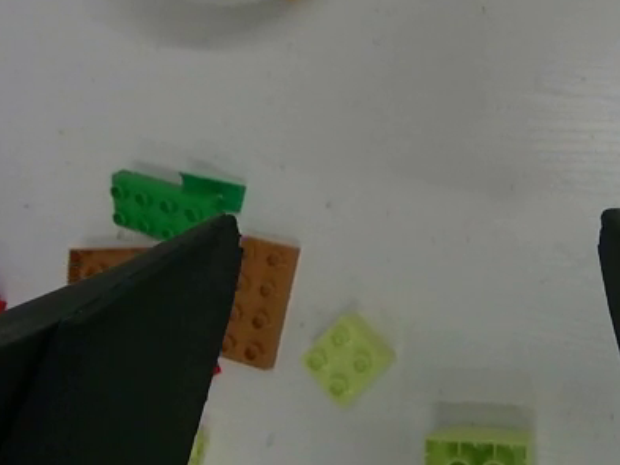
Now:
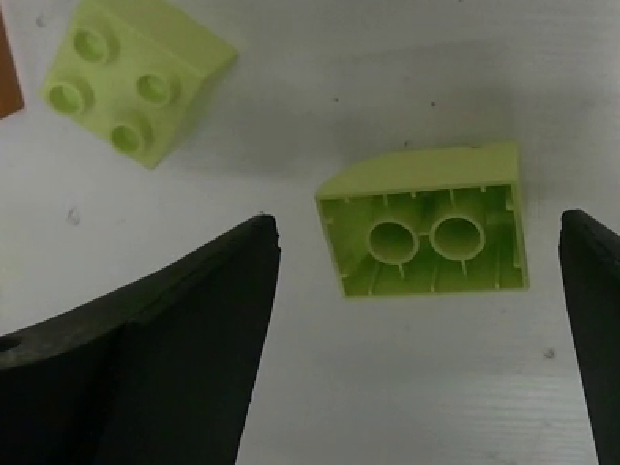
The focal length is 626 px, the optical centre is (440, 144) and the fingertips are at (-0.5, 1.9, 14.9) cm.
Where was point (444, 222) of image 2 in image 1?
out of view
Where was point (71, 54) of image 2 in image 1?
[326, 340]
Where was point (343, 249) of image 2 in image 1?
out of view
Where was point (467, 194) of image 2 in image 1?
[503, 450]
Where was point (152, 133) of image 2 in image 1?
[350, 387]
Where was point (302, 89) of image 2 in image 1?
[424, 383]
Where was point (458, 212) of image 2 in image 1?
[496, 460]
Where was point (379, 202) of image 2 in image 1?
[455, 448]
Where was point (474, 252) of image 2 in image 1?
out of view
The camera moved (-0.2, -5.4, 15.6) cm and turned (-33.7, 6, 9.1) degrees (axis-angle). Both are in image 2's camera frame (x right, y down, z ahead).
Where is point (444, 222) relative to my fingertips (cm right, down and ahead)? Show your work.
In image 1: out of view, so can't triangulate
Depth: about 14.7 cm
Right of the camera = (x - centre x) * depth / focal length = (444 - 440) * 14.7 / 626 = 0.1 cm
Down from the camera = (y - centre y) * depth / focal length = (222 - 144) * 14.7 / 626 = 1.8 cm
Offset = (right, down, depth) - fingertips = (0.1, 1.8, 14.7) - (-0.5, 1.9, 14.9) = (0.6, -0.1, -0.2) cm
Would the fingertips close on that exact spot? yes
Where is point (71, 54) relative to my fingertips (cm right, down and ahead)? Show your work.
In image 1: (326, 340)
Lens distortion: small
Without the rotation = (326, 340) rotated by (33.7, -6, -9.1) degrees = (260, -16)
Parallax in x = 260 - 71 = 189 px
Pixels from centre = 260 - 440 = -180 px
Depth = (focal length * move right - pixels from centre * move ahead) / parallax = (626 * (-0.2) - (-180) * 15.6) / 189 = (-125.2 - (-2808)) / 189 = 2682.8 / 189 = 14.2 cm
Right of the camera = (x - centre x) * depth / focal length = (71 - 440) * 14.2 / 626 = -8.4 cm
Down from the camera = (y - centre y) * depth / focal length = (54 - 144) * 14.2 / 626 = -2.0 cm
Offset = (right, down, depth) - fingertips = (-8.4, -2.0, 14.2) - (-0.5, 1.9, 14.9) = (-7.9, -3.9, -0.7) cm
Would the fingertips close on that exact spot? no
